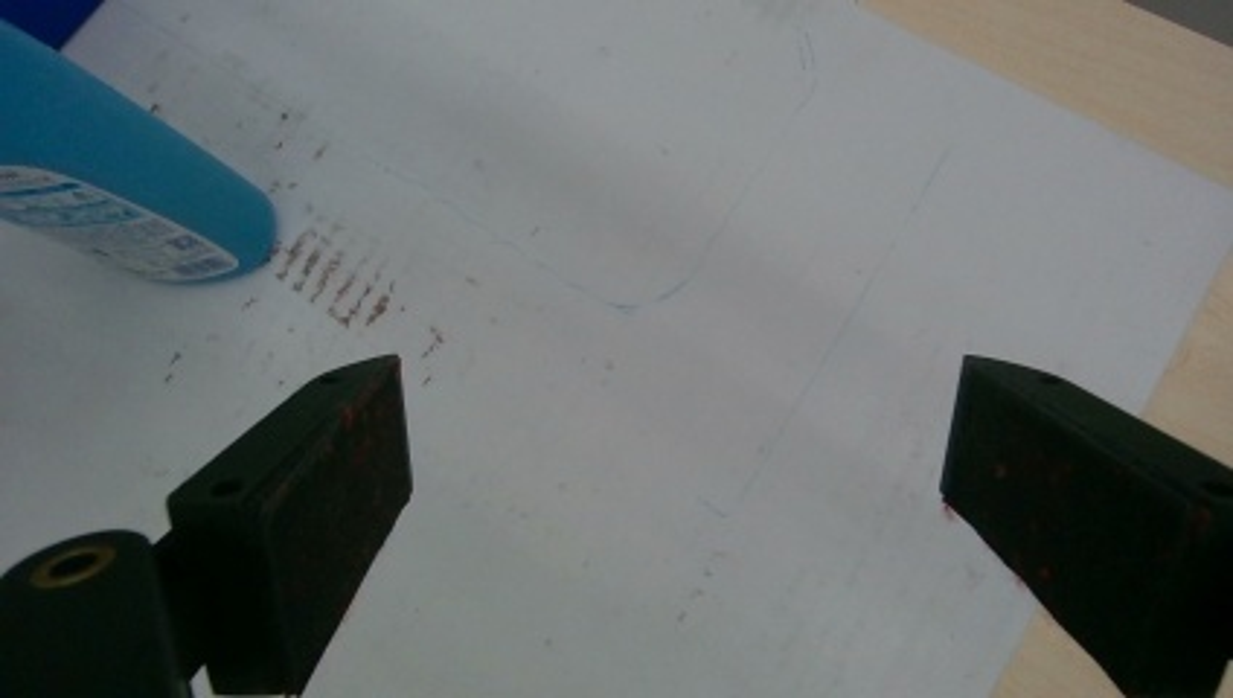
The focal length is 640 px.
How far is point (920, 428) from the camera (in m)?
0.271
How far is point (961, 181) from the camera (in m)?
0.296
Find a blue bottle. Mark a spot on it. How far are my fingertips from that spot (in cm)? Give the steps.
Where the fingertips would meet: at (665, 386), depth ≈ 11.2 cm
Blue bottle: at (114, 184), depth ≈ 23.7 cm
Ahead = object depth - fingertip depth = 23.7 - 11.2 = 12.5 cm
Right of the fingertips ≈ -19.8 cm
Down from the fingertips ≈ -6.9 cm
Distance = sqrt(ahead^2 + right^2 + down^2) = sqrt(12.5^2 + (-19.8)^2 + (-6.9)^2) = 24.4 cm
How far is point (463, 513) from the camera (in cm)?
27.4
